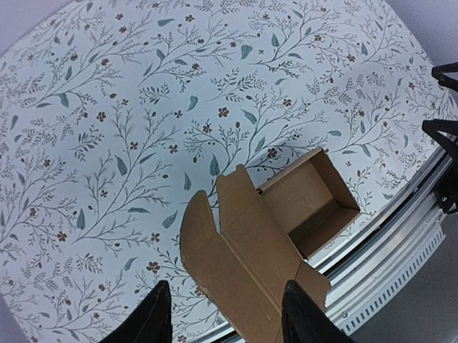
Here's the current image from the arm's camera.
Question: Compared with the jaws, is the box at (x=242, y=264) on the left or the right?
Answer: right

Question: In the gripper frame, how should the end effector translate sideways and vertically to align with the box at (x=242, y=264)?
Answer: 0.013 meters right and 0.076 meters down

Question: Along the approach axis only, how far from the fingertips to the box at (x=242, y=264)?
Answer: 0.087 meters

